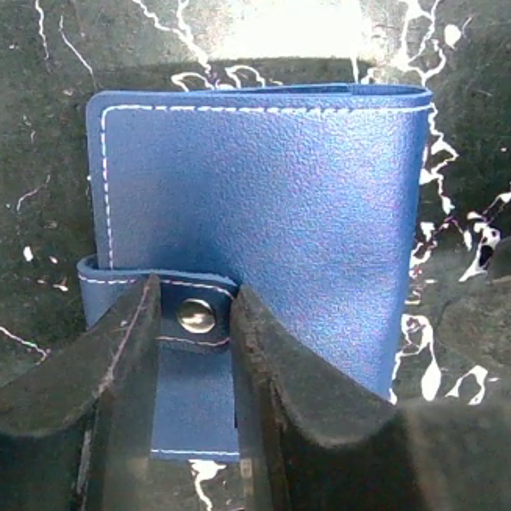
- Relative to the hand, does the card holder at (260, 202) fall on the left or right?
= right
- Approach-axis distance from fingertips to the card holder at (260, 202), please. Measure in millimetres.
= 12
